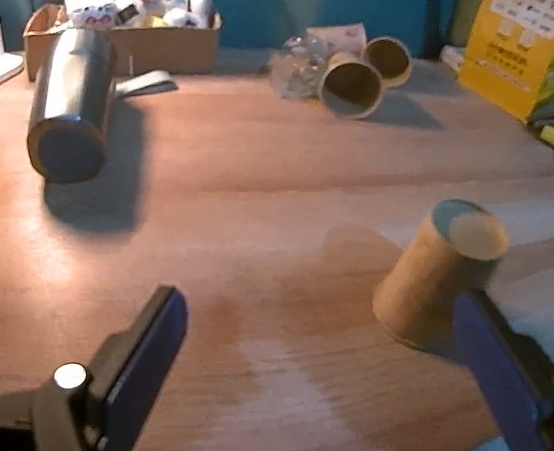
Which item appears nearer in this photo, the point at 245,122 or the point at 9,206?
the point at 9,206

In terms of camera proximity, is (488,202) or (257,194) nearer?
(257,194)

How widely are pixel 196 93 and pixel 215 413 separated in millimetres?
364

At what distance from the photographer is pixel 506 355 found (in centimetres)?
8.0

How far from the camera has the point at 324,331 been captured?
25.4cm

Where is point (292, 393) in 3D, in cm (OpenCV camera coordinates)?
(0.7, 9.6, 22.0)

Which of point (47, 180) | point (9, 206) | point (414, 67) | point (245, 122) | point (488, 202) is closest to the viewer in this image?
point (9, 206)

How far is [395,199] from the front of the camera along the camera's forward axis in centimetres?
35.9

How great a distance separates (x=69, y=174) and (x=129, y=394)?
0.280 meters

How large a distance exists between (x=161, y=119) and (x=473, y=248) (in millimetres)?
328

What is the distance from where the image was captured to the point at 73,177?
314 millimetres

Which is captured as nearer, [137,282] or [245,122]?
[137,282]

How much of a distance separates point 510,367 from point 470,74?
0.627 m

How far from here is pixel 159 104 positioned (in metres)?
0.427

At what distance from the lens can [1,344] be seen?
20.6cm

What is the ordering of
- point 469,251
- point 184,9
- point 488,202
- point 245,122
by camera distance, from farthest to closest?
point 184,9, point 245,122, point 488,202, point 469,251

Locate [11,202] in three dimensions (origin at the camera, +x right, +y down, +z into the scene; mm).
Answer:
(-223, -14, 290)

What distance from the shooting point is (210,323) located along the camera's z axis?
24.8 cm

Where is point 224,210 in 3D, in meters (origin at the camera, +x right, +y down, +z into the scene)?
(-0.041, -0.012, 0.322)

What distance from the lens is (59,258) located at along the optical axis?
10.30 inches

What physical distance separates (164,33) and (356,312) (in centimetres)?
38.8

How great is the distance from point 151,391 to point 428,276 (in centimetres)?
17.5

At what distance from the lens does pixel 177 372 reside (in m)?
0.220
